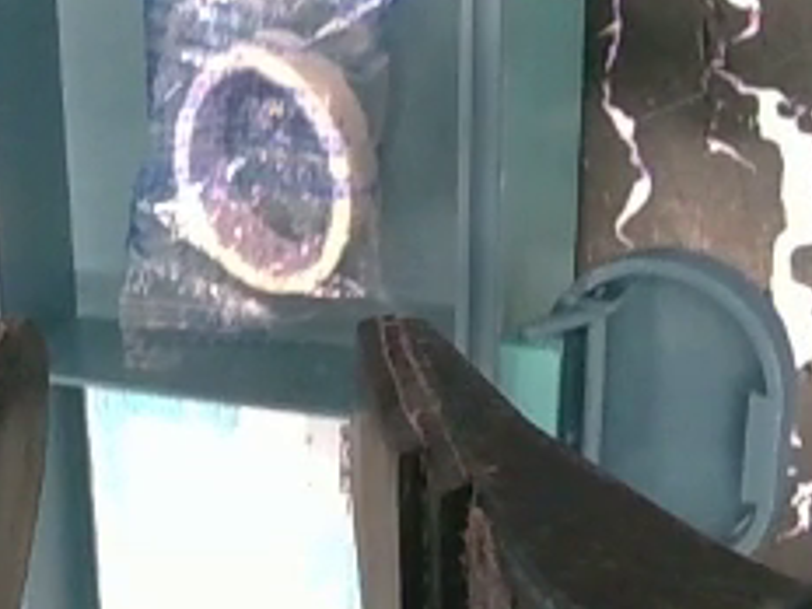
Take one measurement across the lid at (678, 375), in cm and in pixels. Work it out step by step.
Physical size ≈ 3.5 cm
Edge pixels: (562, 300), (785, 445)
Apparent size = √((785 − 562)² + (445 − 300)²) = 266 px
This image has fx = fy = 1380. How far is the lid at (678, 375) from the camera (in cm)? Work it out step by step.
Distance from the camera = focal length × physical size ÷ apparent size = 1380 × 3.5 ÷ 266 = 18.2 cm
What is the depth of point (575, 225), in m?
0.297
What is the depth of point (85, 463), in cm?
23.7
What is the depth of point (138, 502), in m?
0.233
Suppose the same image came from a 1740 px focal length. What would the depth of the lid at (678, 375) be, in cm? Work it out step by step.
Distance from the camera = focal length × physical size ÷ apparent size = 1740 × 3.5 ÷ 266 = 22.9 cm
